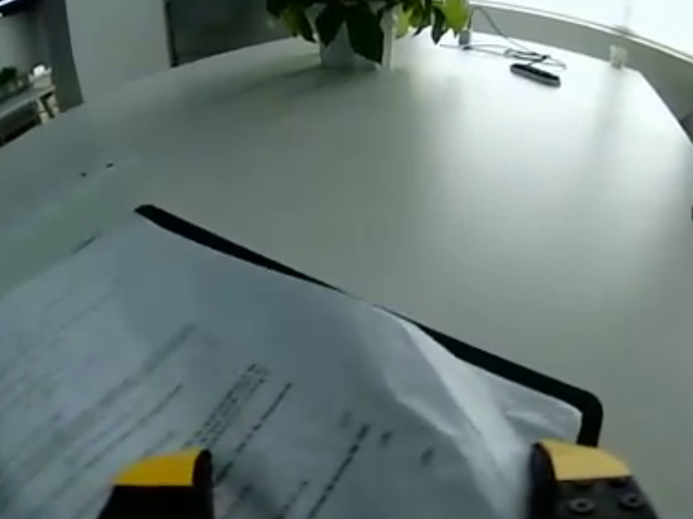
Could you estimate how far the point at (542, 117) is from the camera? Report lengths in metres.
About 0.425 m from the camera.
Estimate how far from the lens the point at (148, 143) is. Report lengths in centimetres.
Around 39.7 cm.
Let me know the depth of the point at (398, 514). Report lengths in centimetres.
Around 9.7 cm.
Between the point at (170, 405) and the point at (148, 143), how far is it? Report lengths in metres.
It comes to 0.363 m.
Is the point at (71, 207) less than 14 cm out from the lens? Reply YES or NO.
NO
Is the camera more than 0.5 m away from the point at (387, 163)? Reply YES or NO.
NO
